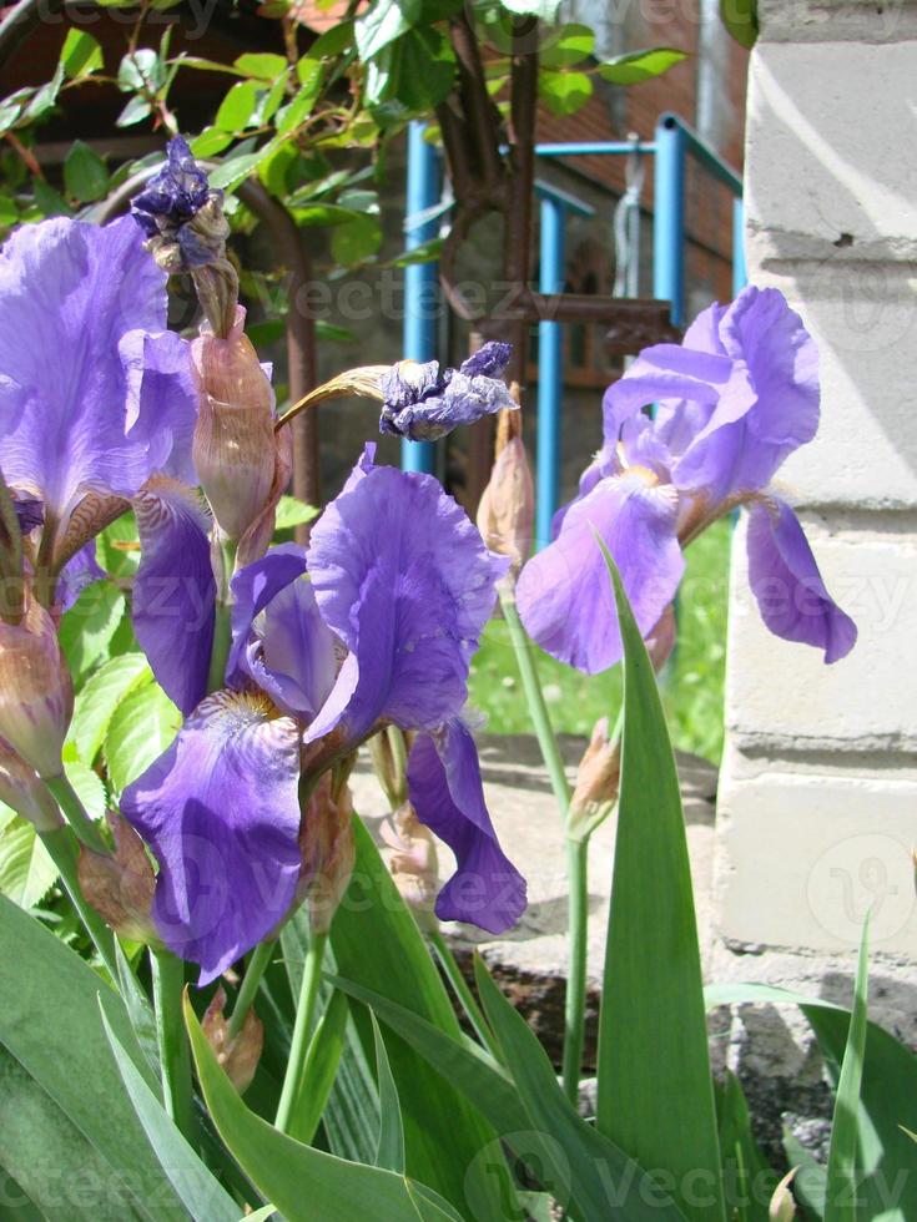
What's the z-distance of the purple iris flower at pixel (320, 710) from the camera? (in inches)
Approx. 19.0 in
Let me check the distance from the ruffled iris petal at pixel (221, 829) to the iris flower stem at pixel (572, 849). (in inches)
Approx. 6.2 in
Of the iris flower stem at pixel (572, 849) and the ruffled iris petal at pixel (221, 829), is the latter farther from the camera?
Nope
I'd like the distance from the camera to the point at (77, 626). (in inches)
Approx. 27.4 in
What is the depth value of the point at (830, 61)? (in inches)
Approx. 25.8 in
